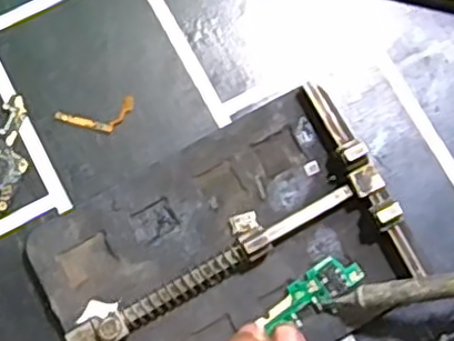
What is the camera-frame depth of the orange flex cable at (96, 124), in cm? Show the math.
Edges: (54, 119), (134, 101)
True span across the line of sight ~ 3.2 cm
Span in pixels = sqrt((134 - 54)**2 + (119 - 101)**2) = 82 px
Focal length ~ 740 px
Distance from the camera = focal length * true span / span in pixels = 740 * 3.2 / 82 = 28.9 cm
